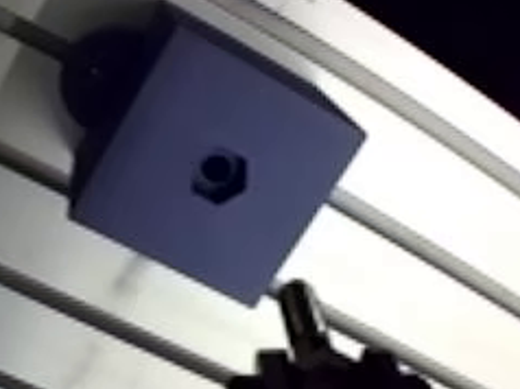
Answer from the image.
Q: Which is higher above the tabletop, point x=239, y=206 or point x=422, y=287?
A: Point x=239, y=206
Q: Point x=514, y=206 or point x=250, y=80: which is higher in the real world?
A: Point x=250, y=80
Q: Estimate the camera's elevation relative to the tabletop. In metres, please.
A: 0.333 meters
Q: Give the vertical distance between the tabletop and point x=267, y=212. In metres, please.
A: 0.071 meters
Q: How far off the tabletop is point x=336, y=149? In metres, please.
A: 0.070 meters
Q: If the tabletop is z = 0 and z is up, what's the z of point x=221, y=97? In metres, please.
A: 0.070 meters
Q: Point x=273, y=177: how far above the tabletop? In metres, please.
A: 0.070 meters
